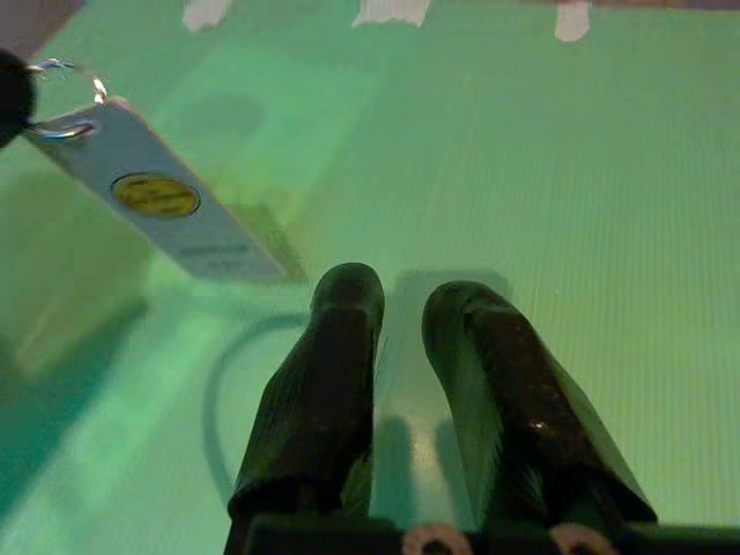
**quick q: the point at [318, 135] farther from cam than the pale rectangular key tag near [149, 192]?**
Yes.

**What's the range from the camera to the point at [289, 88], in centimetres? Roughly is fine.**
28

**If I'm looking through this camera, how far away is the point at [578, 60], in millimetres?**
250

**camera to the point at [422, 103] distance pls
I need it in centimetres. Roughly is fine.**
25

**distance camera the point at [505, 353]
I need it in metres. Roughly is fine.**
0.07

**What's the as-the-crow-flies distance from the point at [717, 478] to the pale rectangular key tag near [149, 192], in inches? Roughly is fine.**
8

